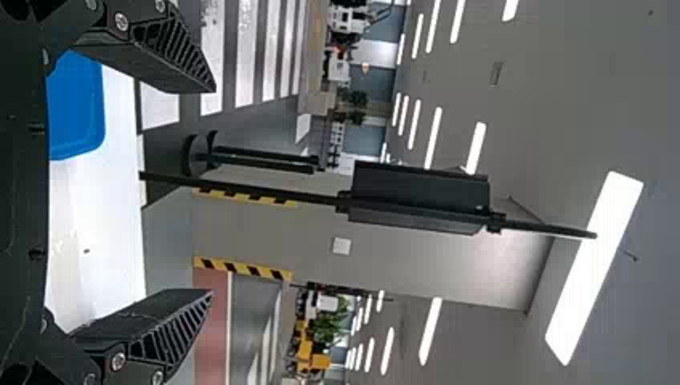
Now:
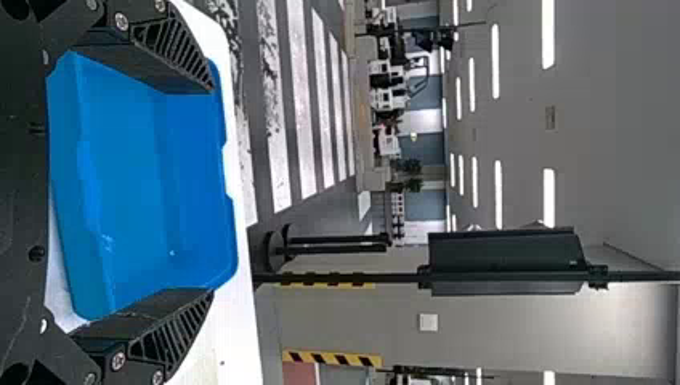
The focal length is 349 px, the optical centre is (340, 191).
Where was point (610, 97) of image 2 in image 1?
[552, 62]
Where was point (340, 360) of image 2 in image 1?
[252, 271]
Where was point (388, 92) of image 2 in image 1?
[349, 12]
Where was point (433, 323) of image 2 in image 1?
[346, 247]
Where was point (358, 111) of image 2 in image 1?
[312, 25]
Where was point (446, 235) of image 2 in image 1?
[372, 164]
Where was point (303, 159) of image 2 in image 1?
[242, 65]
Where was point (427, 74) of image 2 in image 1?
[392, 3]
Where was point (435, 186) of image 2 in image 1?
[377, 123]
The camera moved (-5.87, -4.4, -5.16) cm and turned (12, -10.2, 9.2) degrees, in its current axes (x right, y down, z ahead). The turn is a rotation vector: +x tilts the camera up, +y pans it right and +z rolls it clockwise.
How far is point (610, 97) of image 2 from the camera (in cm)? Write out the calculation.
In image 1: (552, 62)
Lens distortion: small
Without the rotation = (552, 62) rotated by (-12, 10.2, -9.2) degrees = (609, 91)
Disparity in y = 91 - 97 = -6 px, too small to triangulate
Depth: about 284.5 cm
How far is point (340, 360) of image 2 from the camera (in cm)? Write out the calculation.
In image 1: (252, 271)
Lens distortion: small
Without the rotation = (252, 271) rotated by (-12, 10.2, -9.2) degrees = (332, 359)
Disparity in x = 332 - 340 = -8 px, too small to triangulate
Depth: about 267.3 cm
